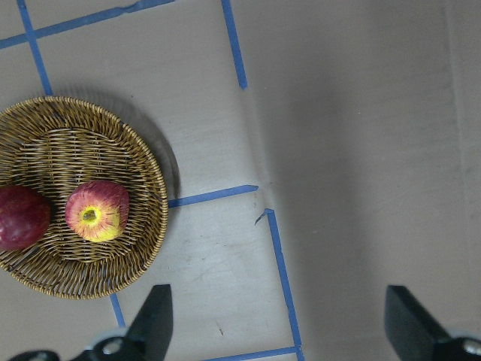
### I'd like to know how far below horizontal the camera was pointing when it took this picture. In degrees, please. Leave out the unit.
76

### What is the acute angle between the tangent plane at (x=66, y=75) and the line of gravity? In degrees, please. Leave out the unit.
90

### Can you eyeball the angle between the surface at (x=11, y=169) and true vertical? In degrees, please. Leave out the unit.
71

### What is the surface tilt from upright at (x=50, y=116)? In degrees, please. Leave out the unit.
46

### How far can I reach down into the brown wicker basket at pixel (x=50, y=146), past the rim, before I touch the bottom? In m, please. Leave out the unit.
0.036

